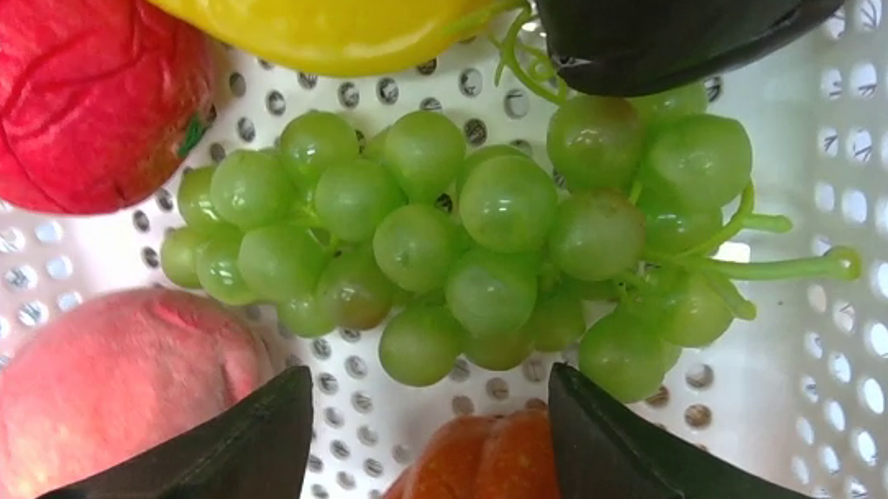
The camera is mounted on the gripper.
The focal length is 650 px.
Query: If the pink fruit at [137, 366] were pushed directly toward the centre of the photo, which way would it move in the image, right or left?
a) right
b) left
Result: a)
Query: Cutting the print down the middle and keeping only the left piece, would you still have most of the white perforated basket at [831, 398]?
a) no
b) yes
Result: a)
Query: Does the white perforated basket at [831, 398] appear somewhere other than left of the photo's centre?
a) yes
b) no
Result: a)
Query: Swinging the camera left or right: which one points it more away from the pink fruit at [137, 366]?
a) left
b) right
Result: b)
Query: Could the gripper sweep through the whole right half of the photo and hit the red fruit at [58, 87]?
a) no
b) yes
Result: a)
